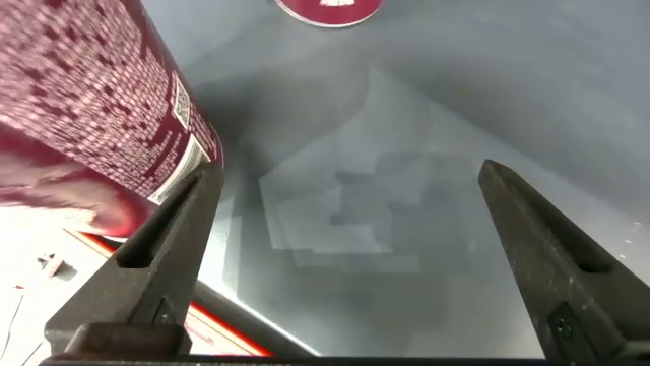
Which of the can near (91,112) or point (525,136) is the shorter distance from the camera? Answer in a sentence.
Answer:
The can near (91,112) is closer.
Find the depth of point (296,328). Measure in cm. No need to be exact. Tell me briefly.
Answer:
14 cm or so.
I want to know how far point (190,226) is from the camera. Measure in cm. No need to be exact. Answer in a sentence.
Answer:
I'd estimate 10 cm.
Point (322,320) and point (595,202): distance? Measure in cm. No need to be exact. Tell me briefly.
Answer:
About 15 cm.
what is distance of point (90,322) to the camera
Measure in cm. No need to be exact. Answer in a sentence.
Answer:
The depth is 6 cm.
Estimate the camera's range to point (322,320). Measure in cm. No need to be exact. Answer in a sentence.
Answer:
That's 14 cm.
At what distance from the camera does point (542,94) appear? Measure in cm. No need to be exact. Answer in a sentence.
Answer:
I'd estimate 19 cm.
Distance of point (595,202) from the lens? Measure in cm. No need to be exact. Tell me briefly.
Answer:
Around 17 cm.
